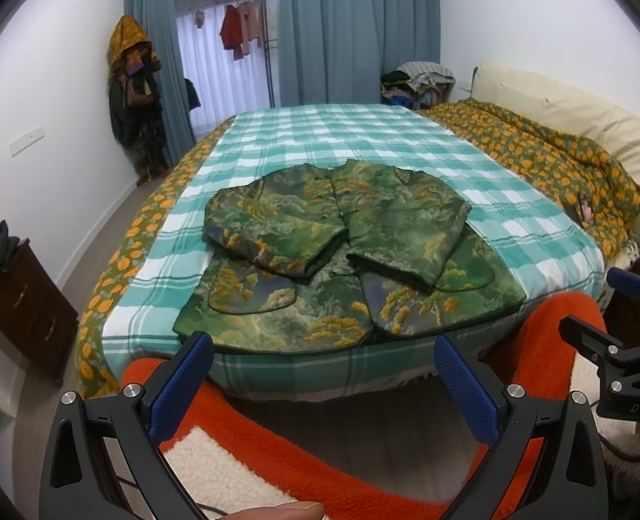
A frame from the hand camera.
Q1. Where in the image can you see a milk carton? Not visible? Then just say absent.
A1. absent

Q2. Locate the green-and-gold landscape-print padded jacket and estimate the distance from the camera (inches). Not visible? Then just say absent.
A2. [342, 249], 18.4 in

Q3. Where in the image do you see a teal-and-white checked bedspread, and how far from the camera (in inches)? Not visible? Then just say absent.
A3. [367, 147], 38.5 in

